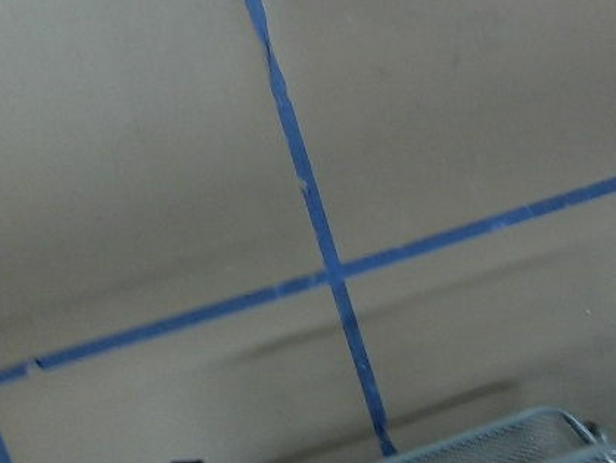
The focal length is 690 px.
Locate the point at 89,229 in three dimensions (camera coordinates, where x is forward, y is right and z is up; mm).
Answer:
(441, -137, 1)

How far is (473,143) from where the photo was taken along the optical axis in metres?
0.441

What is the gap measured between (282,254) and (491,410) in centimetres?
17.8

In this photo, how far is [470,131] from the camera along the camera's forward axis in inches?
17.33

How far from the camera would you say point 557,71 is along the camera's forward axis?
43.7 centimetres

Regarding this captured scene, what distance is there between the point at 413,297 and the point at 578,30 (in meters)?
0.205

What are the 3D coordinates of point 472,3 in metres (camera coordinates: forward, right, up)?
(0.432, 0.105, 0.146)

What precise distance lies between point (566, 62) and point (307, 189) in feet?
0.620

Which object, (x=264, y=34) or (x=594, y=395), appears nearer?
(x=264, y=34)

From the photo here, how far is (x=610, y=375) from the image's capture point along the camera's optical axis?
18.11 inches

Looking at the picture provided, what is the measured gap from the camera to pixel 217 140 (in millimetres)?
437

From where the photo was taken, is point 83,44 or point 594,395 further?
point 594,395

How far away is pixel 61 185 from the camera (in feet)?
1.437

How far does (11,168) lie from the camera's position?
17.18 inches

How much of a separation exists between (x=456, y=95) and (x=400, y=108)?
38 millimetres

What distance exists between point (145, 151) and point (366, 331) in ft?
0.599

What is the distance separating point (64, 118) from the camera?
0.434m

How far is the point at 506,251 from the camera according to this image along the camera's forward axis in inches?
17.69

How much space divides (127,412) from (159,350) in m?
0.046

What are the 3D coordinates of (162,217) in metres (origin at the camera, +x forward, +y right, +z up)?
(0.442, -0.091, 0.009)
